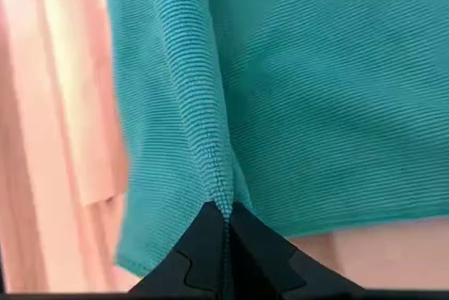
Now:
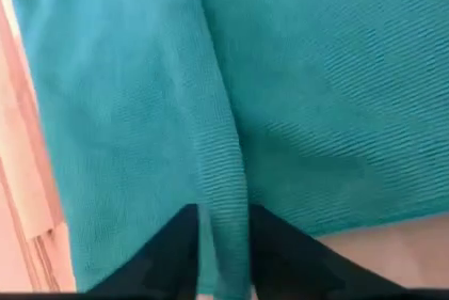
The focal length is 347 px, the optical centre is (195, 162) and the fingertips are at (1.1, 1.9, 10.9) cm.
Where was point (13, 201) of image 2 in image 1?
[73, 168]
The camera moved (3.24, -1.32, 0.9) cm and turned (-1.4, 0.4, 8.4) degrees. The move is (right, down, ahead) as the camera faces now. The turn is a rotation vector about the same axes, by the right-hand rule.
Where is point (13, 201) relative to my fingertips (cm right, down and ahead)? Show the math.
Same point in image 1: (73, 168)
Lens distortion: small
Without the rotation = (73, 168) rotated by (1.4, -0.4, -8.4) degrees = (72, 178)
Shift in x = 72 - 13 = 59 px
Pixels from centre = 72 - 195 = -123 px
Depth = (focal length × move right - pixels from centre × move ahead) / shift = (347 × 3.24 - (-123) × 0.9) / 59 = (1124.28 - (-110.7)) / 59 = 1234.98 / 59 = 20.9 cm
Right of the camera ≈ -11.2 cm
Down from the camera ≈ 2.3 cm
From the fingertips = (right, down, depth) - fingertips = (-11.2, 2.3, 20.9) - (1.1, 1.9, 10.9) = (-12.3, 0.4, 10.0) cm
Between the fingers? no
